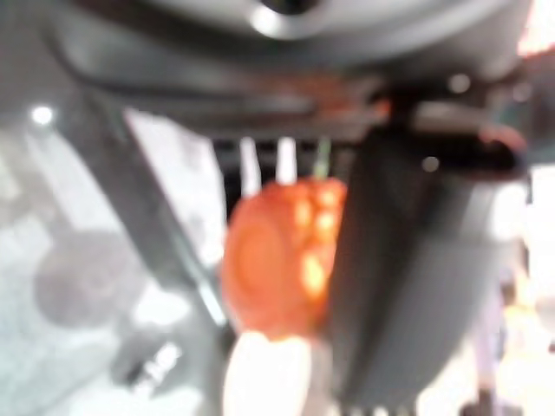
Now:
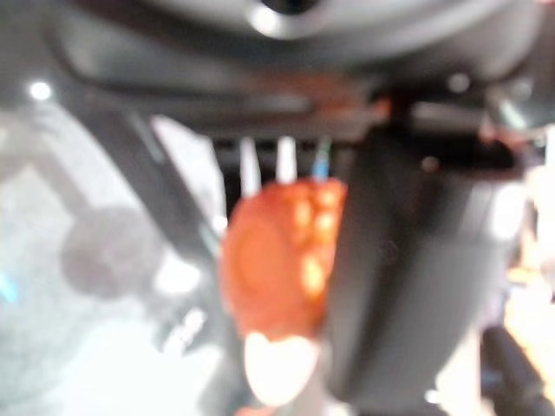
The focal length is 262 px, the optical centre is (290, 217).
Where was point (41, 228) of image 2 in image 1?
[16, 249]
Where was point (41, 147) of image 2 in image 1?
[28, 167]
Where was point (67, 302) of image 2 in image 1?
[34, 331]
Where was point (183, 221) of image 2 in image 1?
[168, 248]
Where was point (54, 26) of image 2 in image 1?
on the gripper
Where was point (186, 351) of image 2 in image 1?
[156, 392]
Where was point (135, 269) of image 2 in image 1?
[112, 297]
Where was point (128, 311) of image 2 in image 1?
[99, 344]
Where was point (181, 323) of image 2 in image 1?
[153, 360]
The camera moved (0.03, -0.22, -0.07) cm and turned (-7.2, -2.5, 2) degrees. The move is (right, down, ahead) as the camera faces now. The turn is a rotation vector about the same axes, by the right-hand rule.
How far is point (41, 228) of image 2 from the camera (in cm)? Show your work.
Same point in image 1: (16, 249)
Lens distortion: small
Without the rotation = (16, 249) rotated by (7.2, 2.5, -2) degrees = (42, 224)
Shift in y = 224 - 228 = -4 px, too small to triangulate
Estimated depth ≈ 22.7 cm
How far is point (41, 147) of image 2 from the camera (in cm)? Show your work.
Same point in image 1: (28, 167)
Lens distortion: small
Without the rotation = (28, 167) rotated by (7.2, 2.5, -2) degrees = (41, 144)
Shift in y = 144 - 147 = -3 px, too small to triangulate
Estimated depth ≈ 23.1 cm
